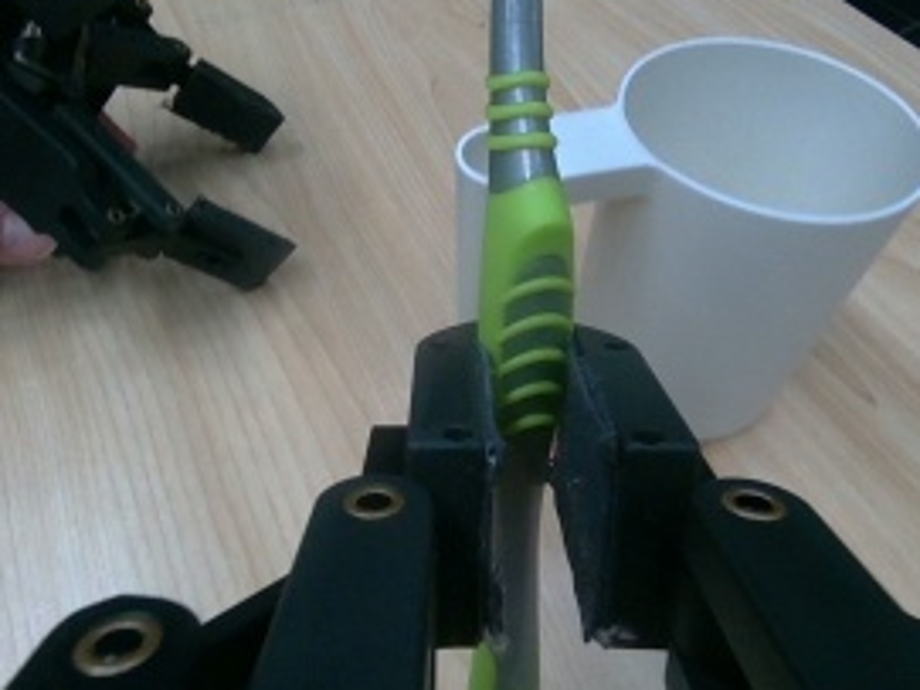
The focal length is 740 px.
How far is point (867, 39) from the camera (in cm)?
38.9
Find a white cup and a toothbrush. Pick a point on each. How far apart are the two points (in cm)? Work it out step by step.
White cup: at (755, 161), depth ≈ 22.0 cm
Toothbrush: at (524, 290), depth ≈ 9.2 cm
Offset in the image plane ≈ 9.6 cm
Depth offset = 22.0 − 9.2 = 12.8 cm
Total distance = √(offset in the image plane² + depth offset²) = √(9.6² + 12.8²) = 16.0 cm
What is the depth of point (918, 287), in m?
0.280
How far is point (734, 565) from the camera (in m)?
0.064
